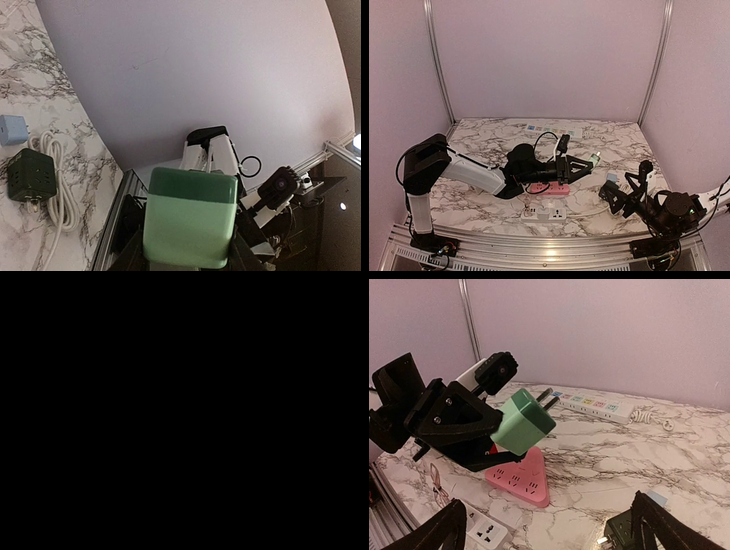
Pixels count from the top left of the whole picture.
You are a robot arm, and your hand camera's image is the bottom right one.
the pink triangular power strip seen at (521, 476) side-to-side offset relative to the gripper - Left 4.6cm.
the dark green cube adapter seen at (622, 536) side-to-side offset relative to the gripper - Right 10.6cm.
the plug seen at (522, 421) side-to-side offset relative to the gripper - Left 1.7cm.
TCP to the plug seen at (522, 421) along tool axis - 6.6cm.
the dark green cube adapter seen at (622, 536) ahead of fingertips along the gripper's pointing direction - 5.9cm.
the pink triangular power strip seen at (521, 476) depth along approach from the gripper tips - 21.8cm.
